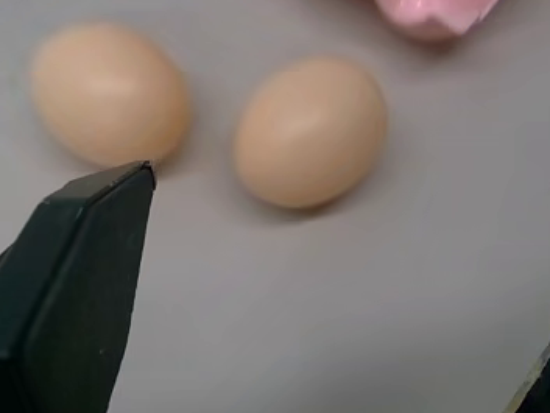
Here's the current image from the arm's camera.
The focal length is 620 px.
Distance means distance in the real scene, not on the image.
How far is point <465, 172> located from point <443, 379>?
Answer:
0.064m
Give a pixel on any loose eggs, and its distance along the optical axis in m.
Answer:
<307, 128>, 0.157m
